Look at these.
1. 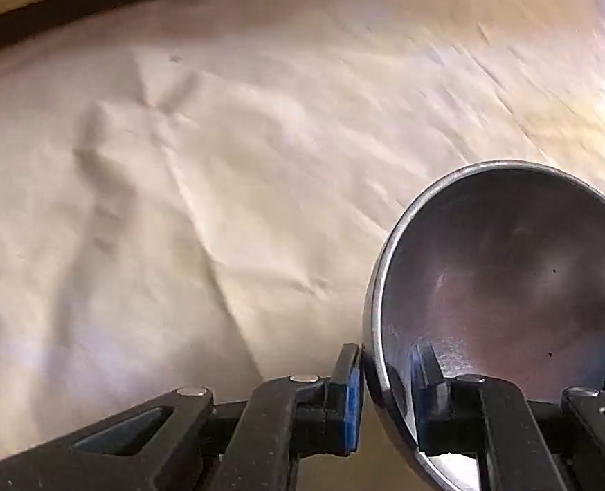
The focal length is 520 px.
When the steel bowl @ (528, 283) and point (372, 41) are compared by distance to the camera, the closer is the steel bowl @ (528, 283).
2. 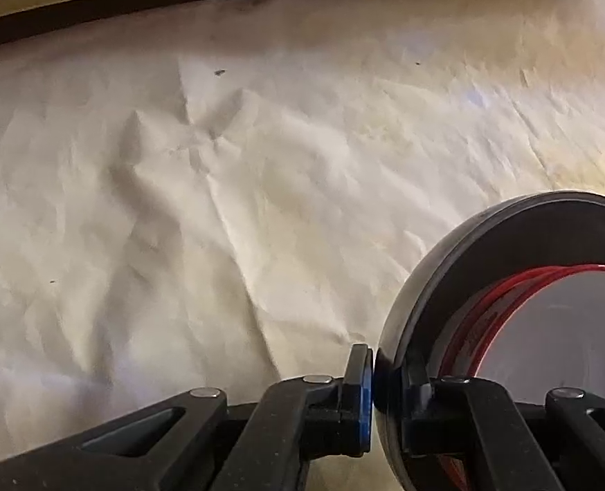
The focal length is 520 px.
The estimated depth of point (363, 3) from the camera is 28.4 centimetres.
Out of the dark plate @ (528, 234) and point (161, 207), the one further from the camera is point (161, 207).
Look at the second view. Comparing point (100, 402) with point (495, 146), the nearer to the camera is point (100, 402).
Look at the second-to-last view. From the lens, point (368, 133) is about 31.3 centimetres away.
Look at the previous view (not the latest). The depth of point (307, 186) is 28.8 centimetres.
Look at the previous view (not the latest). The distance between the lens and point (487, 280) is 19.3 centimetres.
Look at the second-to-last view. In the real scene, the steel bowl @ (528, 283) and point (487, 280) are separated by 1.8 centimetres, point to point.
